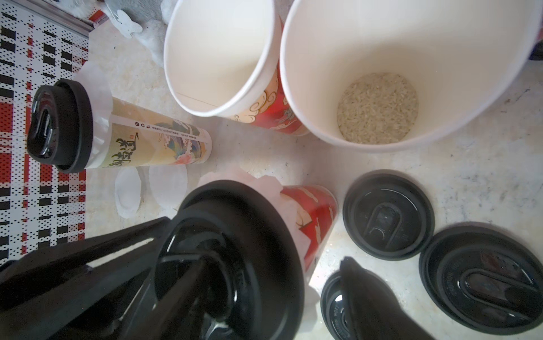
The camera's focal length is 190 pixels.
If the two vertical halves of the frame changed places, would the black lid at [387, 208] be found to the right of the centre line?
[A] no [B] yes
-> [A]
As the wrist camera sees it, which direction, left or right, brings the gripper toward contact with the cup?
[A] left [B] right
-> [A]
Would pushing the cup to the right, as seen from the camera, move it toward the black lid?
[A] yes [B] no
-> [A]
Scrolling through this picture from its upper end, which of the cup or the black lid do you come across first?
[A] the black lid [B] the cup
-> [B]
